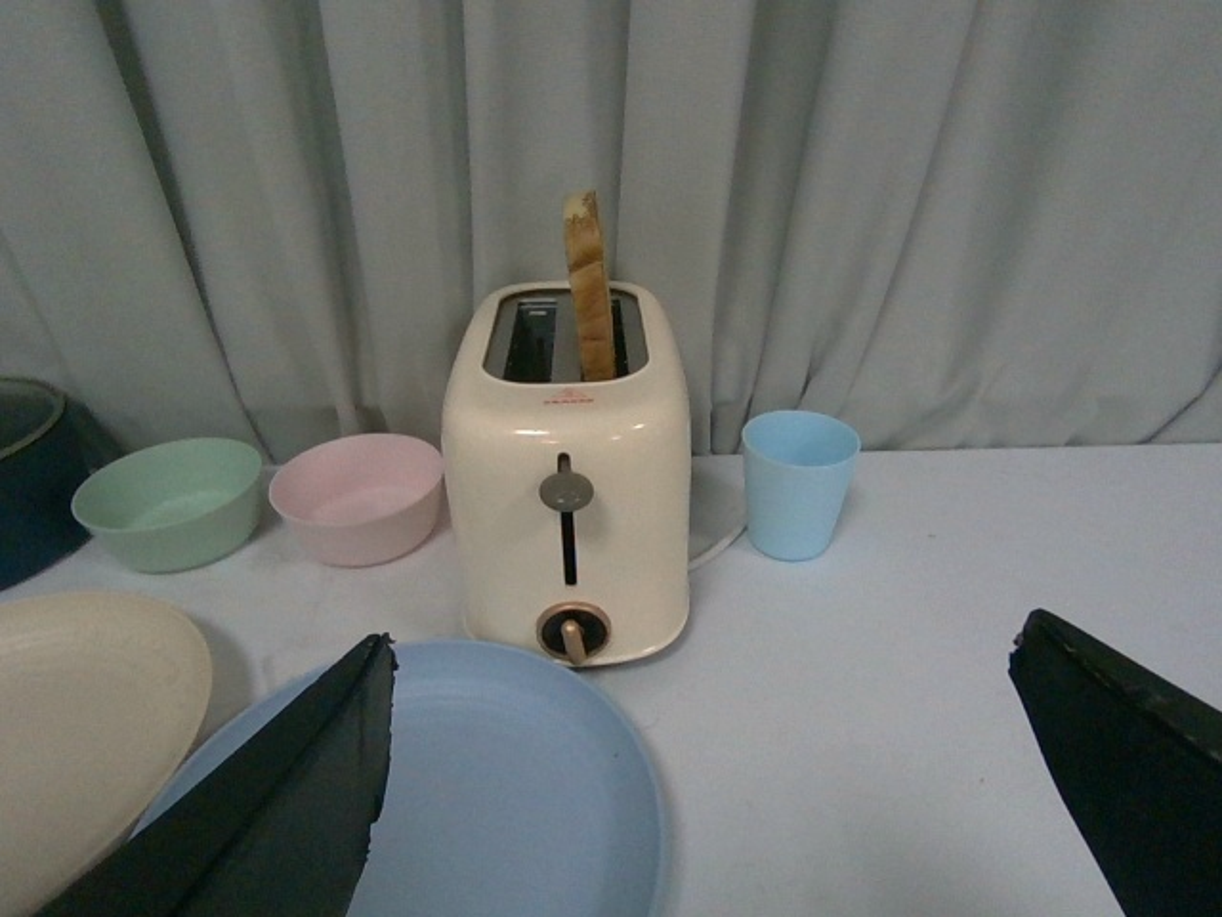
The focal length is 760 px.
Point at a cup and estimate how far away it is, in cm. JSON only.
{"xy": [816, 469], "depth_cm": 46.9}
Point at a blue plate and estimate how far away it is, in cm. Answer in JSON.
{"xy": [524, 801], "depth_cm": 36.2}
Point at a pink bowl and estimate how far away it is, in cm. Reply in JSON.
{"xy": [358, 497], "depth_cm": 58.2}
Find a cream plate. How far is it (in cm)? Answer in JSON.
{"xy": [104, 669], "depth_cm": 43.5}
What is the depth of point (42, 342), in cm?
54.9
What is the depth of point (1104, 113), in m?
0.48
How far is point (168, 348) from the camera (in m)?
0.55
